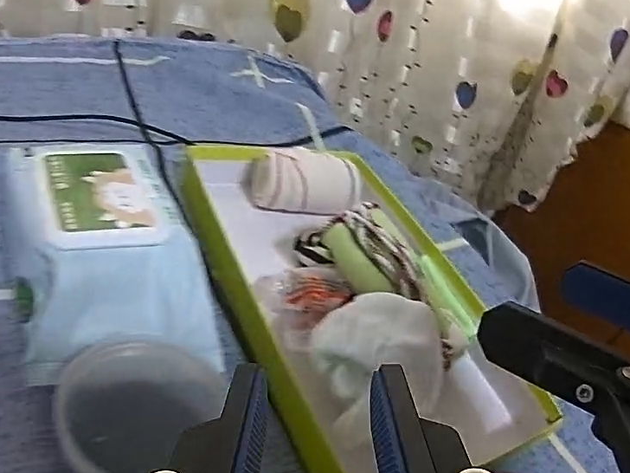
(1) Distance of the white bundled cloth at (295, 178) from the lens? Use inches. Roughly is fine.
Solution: 15 in
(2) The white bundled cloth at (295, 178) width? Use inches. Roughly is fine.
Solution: 2 in
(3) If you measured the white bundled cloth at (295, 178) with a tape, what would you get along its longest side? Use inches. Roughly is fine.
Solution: 3 in
